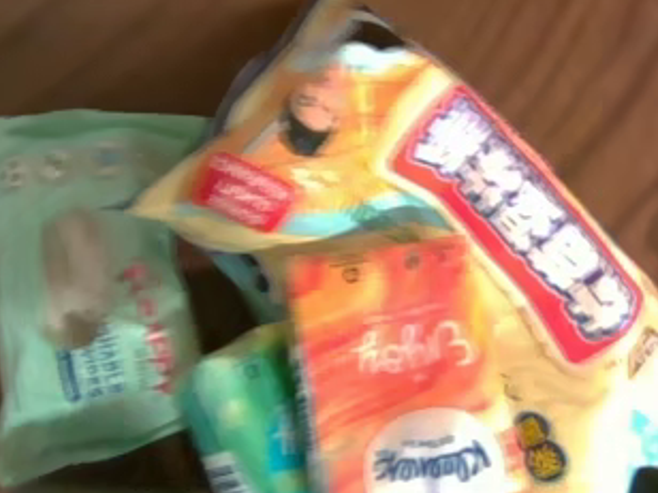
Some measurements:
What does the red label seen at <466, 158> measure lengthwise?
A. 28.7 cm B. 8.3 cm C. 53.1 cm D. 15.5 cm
B
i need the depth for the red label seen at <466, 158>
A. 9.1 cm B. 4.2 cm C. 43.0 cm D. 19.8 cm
D
